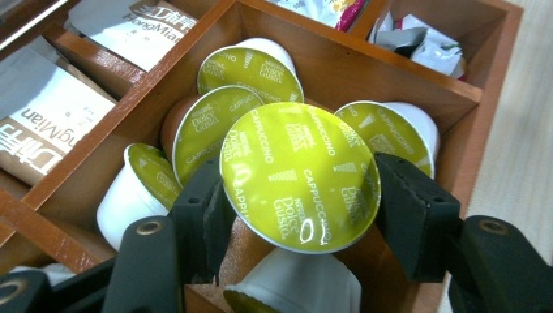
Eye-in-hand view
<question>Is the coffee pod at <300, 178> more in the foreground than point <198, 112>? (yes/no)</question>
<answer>Yes</answer>
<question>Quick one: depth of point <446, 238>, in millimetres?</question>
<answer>Looks like 64 millimetres.</answer>
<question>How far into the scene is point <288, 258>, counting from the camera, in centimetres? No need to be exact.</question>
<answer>10 centimetres or so.</answer>
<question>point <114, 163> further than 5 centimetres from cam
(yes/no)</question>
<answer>Yes</answer>
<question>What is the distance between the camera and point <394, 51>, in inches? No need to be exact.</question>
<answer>Depth: 5 inches.</answer>
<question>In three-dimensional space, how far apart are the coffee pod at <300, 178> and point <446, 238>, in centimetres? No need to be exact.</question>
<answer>Looks like 4 centimetres.</answer>
